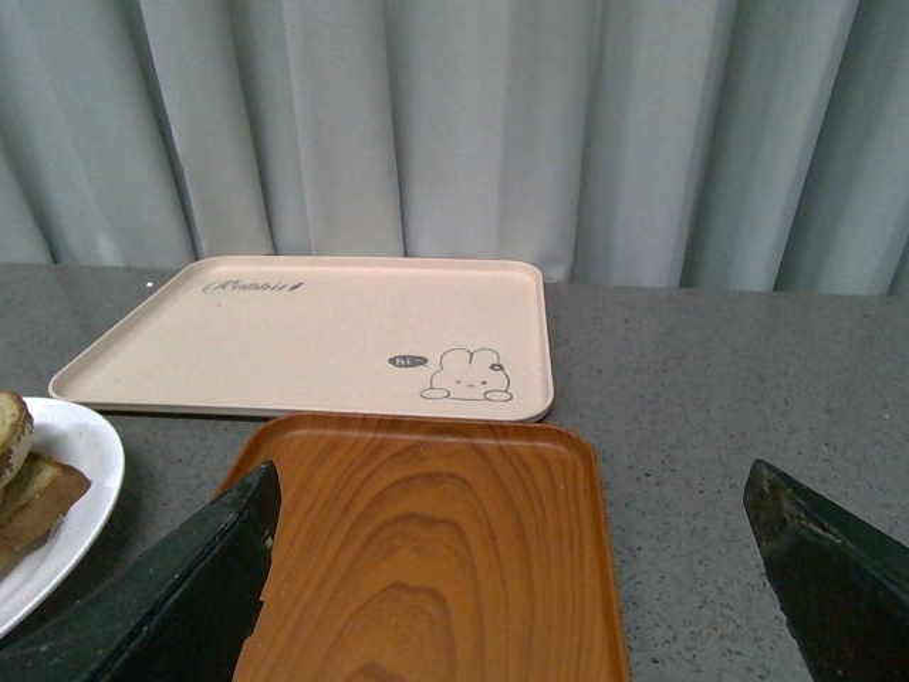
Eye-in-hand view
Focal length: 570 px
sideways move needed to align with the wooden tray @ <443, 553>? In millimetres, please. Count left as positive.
15
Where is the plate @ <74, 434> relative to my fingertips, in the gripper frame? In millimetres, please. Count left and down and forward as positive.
249, 155, 202
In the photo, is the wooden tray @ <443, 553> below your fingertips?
Yes.
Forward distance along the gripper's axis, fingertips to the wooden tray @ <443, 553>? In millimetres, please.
135
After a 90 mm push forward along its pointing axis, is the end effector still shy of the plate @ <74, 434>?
Yes.
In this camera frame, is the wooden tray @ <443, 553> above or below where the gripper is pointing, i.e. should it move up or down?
down
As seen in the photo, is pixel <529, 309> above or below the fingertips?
Above.
